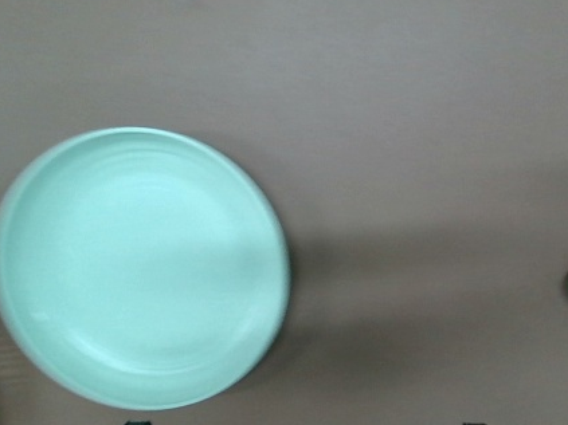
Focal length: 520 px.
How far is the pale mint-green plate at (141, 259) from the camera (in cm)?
36.6
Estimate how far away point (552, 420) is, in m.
0.400
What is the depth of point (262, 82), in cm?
35.6
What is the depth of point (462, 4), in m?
0.347
